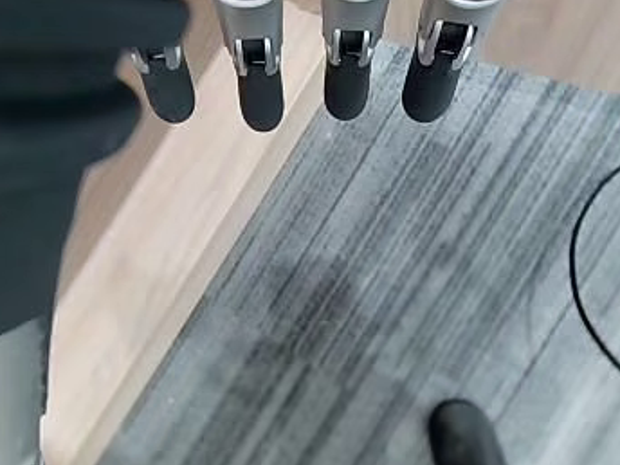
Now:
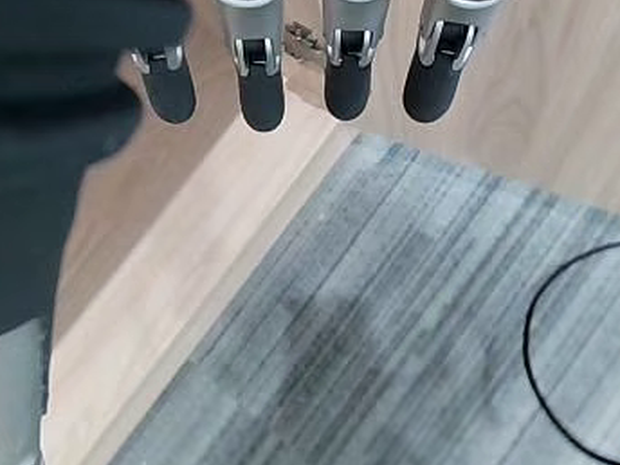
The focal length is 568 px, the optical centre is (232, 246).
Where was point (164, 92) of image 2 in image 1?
on the gripper
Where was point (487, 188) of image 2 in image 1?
[500, 88]
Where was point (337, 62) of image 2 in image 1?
on the gripper
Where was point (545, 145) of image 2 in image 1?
[568, 30]
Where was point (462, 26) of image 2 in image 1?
on the gripper
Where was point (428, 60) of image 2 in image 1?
on the gripper
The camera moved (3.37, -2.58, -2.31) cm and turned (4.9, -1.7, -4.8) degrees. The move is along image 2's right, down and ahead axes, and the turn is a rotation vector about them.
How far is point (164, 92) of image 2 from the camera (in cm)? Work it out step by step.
In image 1: it moves with the camera, so can't triangulate
Depth by eye ≈ 17.1 cm
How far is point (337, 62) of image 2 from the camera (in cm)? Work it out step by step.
In image 1: it moves with the camera, so can't triangulate
Depth by eye ≈ 16.3 cm
